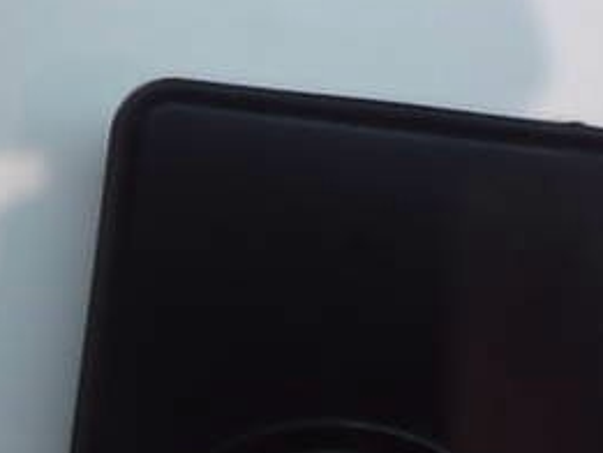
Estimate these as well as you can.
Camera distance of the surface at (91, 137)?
~0.144 m
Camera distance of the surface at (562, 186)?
~0.129 m
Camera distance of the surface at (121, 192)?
~0.128 m
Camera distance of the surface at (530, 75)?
~0.147 m
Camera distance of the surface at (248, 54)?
~0.146 m
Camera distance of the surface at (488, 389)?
~0.126 m
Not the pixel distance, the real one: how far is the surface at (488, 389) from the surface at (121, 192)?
~0.050 m
